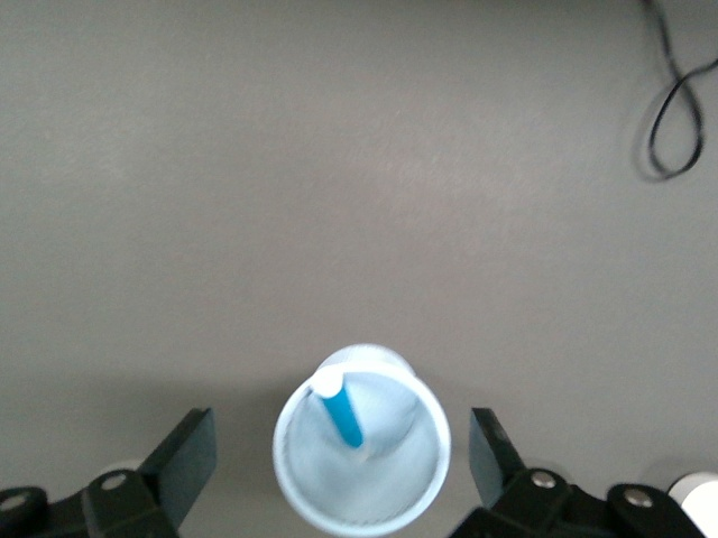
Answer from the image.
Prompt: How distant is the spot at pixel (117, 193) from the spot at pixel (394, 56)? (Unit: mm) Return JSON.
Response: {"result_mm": 231}

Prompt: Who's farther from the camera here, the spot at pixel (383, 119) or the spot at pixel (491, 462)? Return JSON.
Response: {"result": "spot at pixel (383, 119)"}

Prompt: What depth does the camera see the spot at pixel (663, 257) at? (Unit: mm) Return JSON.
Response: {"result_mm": 327}

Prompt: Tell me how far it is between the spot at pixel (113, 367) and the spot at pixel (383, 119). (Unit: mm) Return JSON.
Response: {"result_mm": 269}

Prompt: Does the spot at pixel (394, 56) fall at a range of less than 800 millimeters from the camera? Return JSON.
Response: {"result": true}

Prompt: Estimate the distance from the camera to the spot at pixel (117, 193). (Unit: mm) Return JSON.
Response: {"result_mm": 318}

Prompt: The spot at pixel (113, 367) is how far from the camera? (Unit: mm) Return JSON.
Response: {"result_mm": 314}

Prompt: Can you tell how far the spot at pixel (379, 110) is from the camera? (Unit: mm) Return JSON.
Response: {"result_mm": 325}

